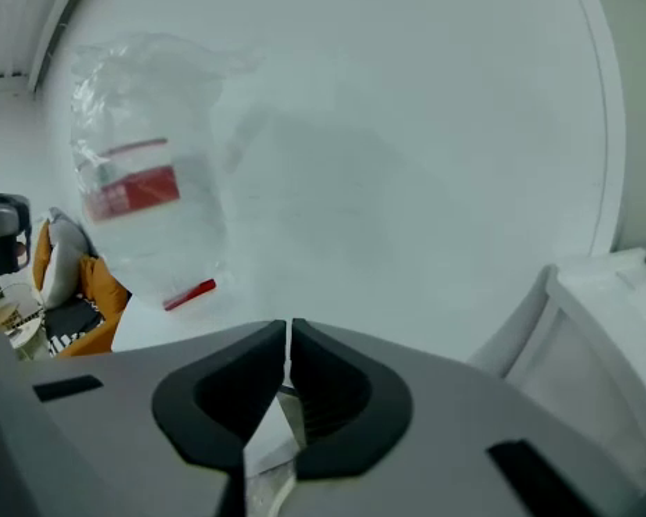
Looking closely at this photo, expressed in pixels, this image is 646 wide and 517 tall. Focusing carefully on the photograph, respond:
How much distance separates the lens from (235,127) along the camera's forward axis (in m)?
0.460

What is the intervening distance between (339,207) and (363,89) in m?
0.282

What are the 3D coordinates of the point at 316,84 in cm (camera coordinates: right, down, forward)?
(-0.6, -39.3, 37.6)

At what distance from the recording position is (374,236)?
0.526m

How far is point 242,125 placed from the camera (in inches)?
17.95

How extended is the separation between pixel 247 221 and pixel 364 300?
0.415 m

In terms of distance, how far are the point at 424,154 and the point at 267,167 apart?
0.385 meters

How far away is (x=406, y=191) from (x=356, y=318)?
402 millimetres

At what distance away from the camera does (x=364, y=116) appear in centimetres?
39.3

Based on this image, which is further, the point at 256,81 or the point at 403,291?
the point at 403,291

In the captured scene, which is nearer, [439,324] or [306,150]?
[306,150]

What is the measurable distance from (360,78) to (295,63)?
0.163m

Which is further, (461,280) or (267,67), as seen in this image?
(461,280)

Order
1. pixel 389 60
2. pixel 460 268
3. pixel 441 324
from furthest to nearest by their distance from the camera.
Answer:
pixel 441 324, pixel 460 268, pixel 389 60

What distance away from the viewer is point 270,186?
1.723ft

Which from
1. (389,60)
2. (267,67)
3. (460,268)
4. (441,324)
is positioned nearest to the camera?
(389,60)

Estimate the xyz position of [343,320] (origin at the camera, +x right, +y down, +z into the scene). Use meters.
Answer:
(0.067, 0.195, 0.669)

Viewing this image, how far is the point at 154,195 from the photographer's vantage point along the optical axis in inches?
10.22

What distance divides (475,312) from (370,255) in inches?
14.17

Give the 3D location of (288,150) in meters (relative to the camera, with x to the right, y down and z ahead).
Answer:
(-0.083, -0.266, 0.469)

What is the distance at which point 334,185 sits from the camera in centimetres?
48.7

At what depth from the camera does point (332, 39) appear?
31.5 cm

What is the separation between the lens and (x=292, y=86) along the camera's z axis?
38.7 centimetres
